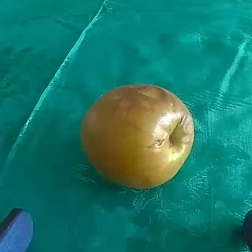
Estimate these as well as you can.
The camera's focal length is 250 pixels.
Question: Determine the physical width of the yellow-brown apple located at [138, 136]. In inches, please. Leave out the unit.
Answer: 2.0

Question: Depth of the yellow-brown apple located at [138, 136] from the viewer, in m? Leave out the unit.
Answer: 0.095

